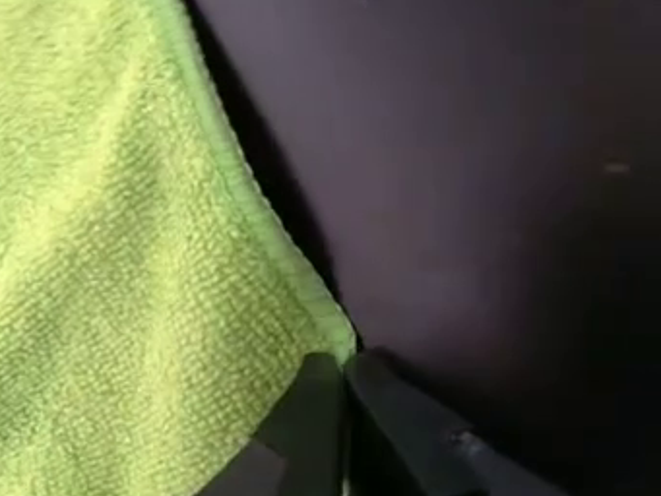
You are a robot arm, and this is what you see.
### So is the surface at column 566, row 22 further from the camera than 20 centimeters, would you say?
No

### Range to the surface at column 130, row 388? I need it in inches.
4.4 inches

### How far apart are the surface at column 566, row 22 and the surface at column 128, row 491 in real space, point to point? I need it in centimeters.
10.5 centimeters

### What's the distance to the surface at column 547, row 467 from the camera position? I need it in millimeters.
93 millimeters

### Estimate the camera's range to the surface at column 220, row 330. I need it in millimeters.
105 millimeters

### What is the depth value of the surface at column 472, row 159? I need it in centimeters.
9.9 centimeters

